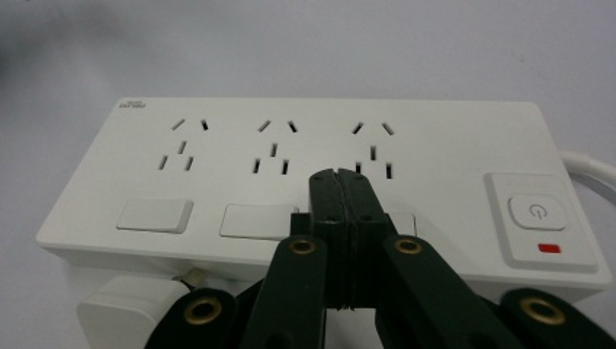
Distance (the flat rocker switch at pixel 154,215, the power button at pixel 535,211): 14.3 cm
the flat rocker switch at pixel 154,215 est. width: 1.3 cm
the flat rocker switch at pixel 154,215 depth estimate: 12.5 cm
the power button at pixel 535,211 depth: 11.2 cm
